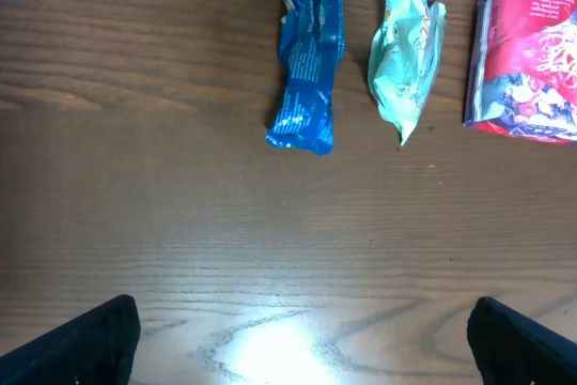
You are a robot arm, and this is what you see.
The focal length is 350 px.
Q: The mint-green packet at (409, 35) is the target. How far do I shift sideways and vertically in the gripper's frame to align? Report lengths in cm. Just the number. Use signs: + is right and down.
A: (8.7, -6.4)
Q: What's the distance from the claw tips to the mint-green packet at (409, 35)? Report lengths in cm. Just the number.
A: 25.8
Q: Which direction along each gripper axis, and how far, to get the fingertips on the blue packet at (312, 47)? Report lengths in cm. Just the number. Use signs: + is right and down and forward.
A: (0.8, -5.5, 22.6)
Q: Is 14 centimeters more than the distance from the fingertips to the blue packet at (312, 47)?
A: No
